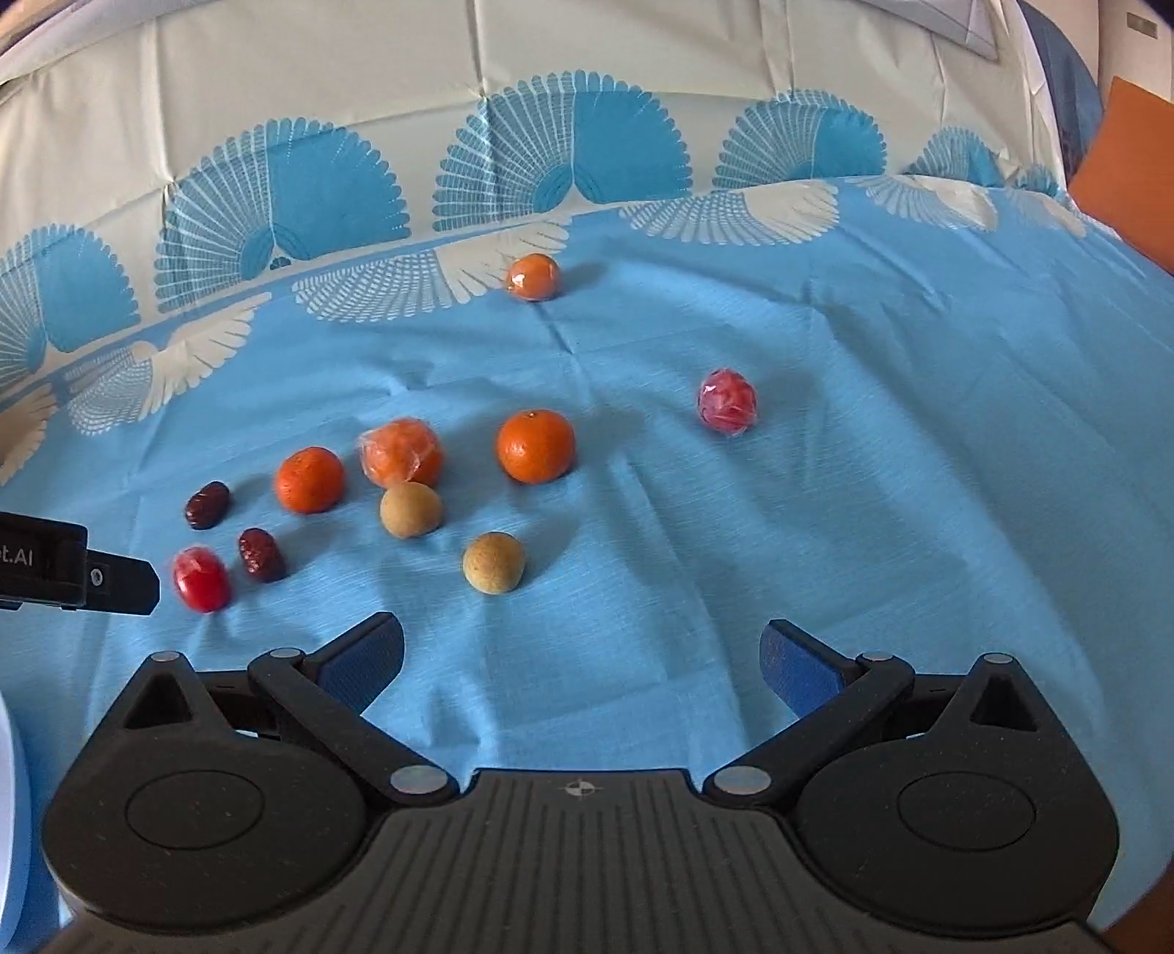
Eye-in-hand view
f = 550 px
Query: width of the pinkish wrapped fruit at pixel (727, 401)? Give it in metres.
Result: ~0.030 metres
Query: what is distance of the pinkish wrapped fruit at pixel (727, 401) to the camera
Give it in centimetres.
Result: ~26.1 centimetres
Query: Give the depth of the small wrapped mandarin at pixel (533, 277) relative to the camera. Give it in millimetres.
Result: ~370 millimetres
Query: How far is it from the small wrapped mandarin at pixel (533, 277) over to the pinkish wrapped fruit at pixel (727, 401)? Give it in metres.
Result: ~0.186 metres
